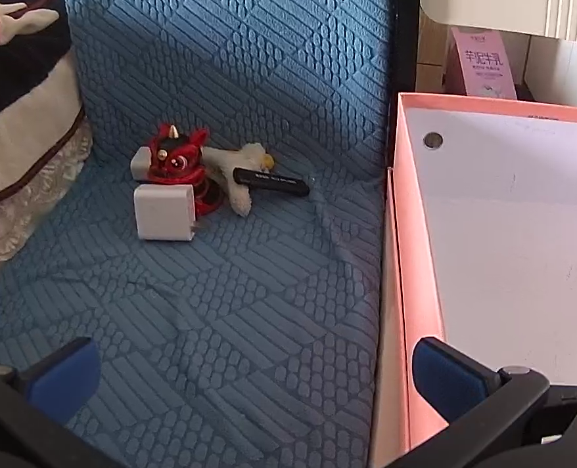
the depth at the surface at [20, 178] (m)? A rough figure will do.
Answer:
0.44m.
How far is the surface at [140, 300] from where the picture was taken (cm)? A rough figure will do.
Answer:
40cm.
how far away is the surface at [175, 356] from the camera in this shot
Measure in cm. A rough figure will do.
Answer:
35cm.
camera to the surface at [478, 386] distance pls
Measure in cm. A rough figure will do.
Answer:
10cm.
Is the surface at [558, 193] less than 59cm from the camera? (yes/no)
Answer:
Yes.
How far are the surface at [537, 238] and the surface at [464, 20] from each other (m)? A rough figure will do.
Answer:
0.22m.
